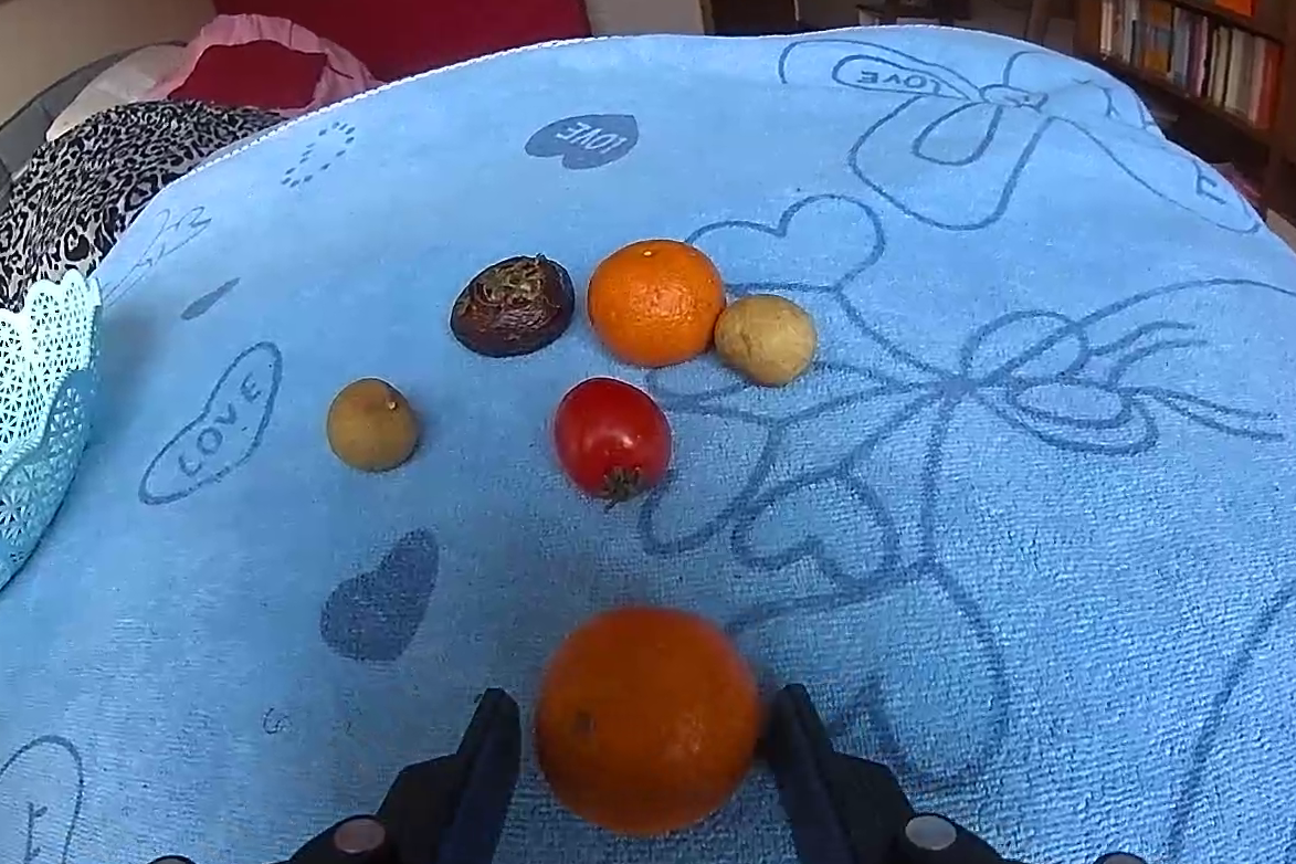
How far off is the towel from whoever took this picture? 140 millimeters
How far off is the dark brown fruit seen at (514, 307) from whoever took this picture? 199 millimeters
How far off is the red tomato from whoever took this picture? 151 millimeters
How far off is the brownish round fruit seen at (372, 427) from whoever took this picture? 175 millimeters
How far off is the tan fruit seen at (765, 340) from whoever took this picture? 170 millimeters
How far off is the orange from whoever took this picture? 99 millimeters
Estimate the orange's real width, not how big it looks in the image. 37 millimeters
